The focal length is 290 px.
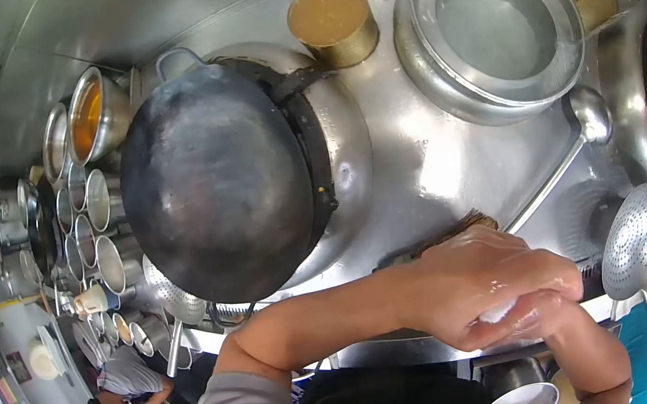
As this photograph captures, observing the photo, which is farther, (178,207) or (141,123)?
(178,207)

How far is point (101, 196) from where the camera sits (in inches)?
28.94

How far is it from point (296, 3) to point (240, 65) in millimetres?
164

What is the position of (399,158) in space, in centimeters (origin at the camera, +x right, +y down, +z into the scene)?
(15.2, -8.7, 55.9)

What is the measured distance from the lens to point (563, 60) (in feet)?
1.009

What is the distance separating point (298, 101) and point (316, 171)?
124 millimetres

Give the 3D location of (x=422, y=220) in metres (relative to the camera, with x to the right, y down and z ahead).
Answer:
(0.200, 0.040, 0.555)

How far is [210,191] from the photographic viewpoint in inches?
23.88

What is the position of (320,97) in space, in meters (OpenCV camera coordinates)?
(-0.006, -0.182, 0.476)

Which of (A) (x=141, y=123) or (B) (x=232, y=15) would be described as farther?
(B) (x=232, y=15)

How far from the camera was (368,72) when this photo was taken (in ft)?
1.847

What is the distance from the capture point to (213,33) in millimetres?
655

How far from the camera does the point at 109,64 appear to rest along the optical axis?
695mm

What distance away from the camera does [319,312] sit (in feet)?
0.830

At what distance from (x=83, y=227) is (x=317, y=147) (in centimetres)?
92.9

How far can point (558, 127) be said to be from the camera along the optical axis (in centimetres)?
44.0

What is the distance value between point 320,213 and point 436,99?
30.3cm

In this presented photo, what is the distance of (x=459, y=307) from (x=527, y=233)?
0.464 metres

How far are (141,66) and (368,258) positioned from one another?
0.913m

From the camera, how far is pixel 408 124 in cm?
115.6
